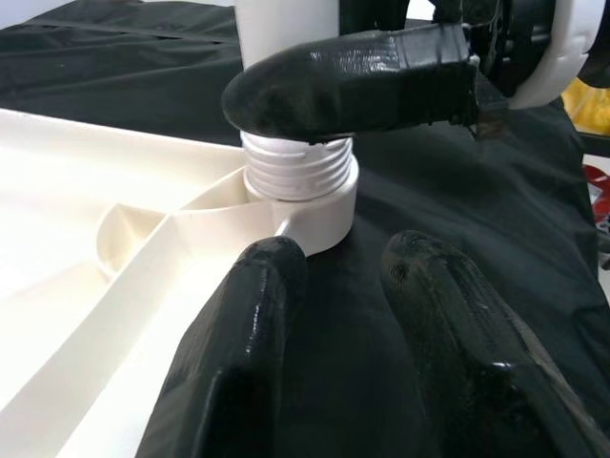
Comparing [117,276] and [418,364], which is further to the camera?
[117,276]

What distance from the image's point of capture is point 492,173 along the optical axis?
260mm

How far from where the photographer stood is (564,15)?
109 mm

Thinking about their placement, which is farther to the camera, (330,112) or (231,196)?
(231,196)

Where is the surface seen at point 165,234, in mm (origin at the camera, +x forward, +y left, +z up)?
(182, 67, -2)

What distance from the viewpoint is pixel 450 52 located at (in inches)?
3.98

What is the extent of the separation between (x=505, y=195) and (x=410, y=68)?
17.7cm

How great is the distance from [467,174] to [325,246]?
4.78 inches

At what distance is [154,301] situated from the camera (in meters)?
0.176

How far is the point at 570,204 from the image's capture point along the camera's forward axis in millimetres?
240

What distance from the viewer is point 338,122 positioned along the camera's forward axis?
10.5 centimetres

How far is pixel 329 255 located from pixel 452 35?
130mm

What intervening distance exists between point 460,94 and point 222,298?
0.085m

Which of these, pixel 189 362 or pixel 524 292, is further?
pixel 524 292

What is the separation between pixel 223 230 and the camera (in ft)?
0.620

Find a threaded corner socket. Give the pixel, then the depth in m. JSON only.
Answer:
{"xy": [298, 162], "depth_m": 0.170}

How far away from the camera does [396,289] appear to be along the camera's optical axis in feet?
0.289

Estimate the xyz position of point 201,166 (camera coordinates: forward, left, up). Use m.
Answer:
(0.216, 0.059, 0.036)
